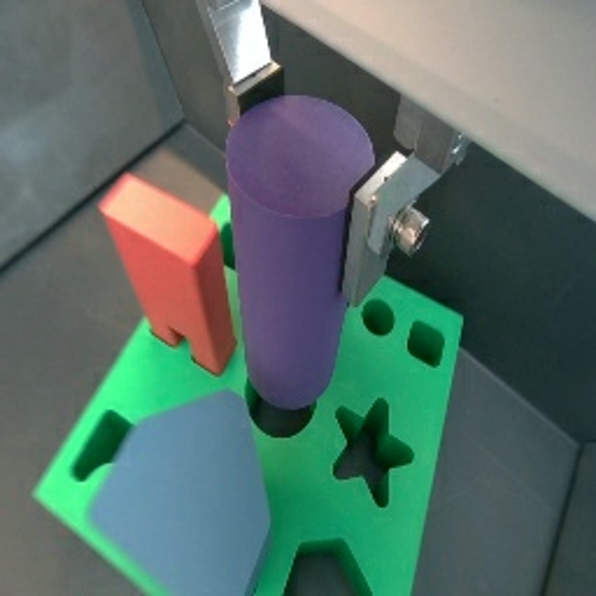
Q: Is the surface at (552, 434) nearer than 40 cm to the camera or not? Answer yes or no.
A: Yes
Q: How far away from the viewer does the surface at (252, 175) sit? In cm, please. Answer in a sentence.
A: In camera coordinates, the surface at (252, 175) has a depth of 12.7 cm.
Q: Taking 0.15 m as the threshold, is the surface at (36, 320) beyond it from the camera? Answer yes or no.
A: Yes
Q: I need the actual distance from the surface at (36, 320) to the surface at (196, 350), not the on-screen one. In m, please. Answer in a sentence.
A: The direct distance between the surface at (36, 320) and the surface at (196, 350) works out to 0.194 m.
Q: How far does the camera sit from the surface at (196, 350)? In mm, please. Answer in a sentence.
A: The surface at (196, 350) lies at roughly 254 mm from the camera.
